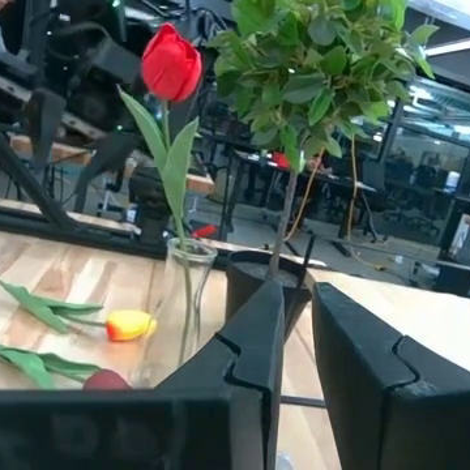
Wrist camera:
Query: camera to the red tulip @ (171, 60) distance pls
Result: Around 11.1 inches
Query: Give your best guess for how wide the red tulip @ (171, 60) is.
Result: Around 1.6 inches
